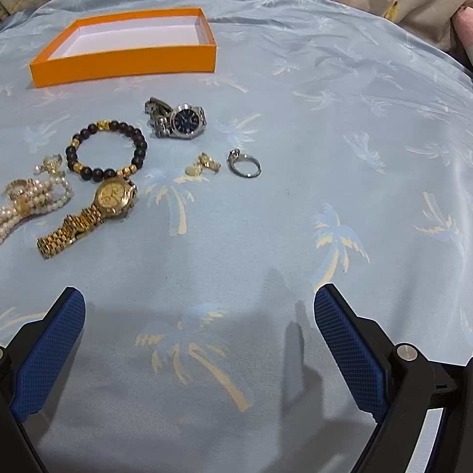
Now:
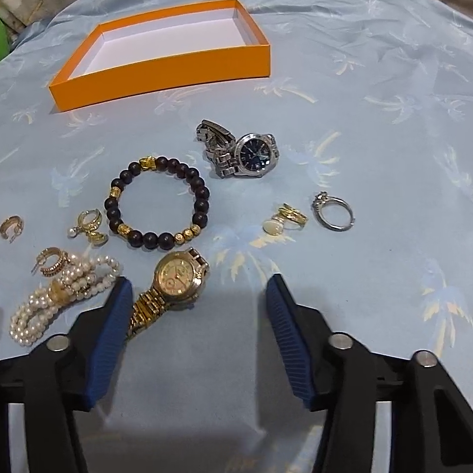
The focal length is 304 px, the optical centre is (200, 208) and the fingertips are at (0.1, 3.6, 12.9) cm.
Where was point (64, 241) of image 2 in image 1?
[30, 176]
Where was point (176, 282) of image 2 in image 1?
[111, 198]
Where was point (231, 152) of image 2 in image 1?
[167, 118]
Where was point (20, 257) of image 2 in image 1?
out of view
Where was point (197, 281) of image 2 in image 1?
[126, 197]
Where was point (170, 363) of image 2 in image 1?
[100, 258]
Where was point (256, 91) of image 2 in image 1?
[200, 82]
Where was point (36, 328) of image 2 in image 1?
out of view
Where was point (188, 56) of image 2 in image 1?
[148, 49]
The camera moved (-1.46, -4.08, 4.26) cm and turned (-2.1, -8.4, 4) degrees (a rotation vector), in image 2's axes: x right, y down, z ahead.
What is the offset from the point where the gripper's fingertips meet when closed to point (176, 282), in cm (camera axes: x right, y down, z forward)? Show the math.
Same point in image 1: (111, 198)
Lens distortion: small
Without the rotation = (111, 198) rotated by (2.1, 8.4, -4) degrees = (157, 192)
Parallax in y = 192 - 282 = -90 px
Pixels from centre = 192 - 208 = -16 px
Depth = (focal length * move down - pixels from centre * move ahead) / parallax = (304 * (-4.08) - (-16) * 4.26) / (-90) = (-1240.32 - (-68.16)) / (-90) = -1172.16 / (-90) = 13.0 cm
Right of the camera = (x - centre x) * depth / focal length = (176 - 200) * 13.0 / 304 = -1.0 cm
Down from the camera = (y - centre y) * depth / focal length = (282 - 208) * 13.0 / 304 = 3.2 cm
From the fingertips = (right, down, depth) - fingertips = (-1.0, 3.2, 13.0) - (0.1, 3.6, 12.9) = (-1.1, -0.4, 0.1) cm
Between the fingers? yes
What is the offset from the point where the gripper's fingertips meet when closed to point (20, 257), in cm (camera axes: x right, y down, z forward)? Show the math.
Same point in image 1: out of view, so can't triangulate
Estimated depth ≈ 15.7 cm
Right of the camera ≈ -10.7 cm
Down from the camera ≈ 2.9 cm
From the fingertips = (right, down, depth) - fingertips = (-10.7, 2.9, 15.7) - (0.1, 3.6, 12.9) = (-10.8, -0.7, 2.8) cm
Between the fingers? no
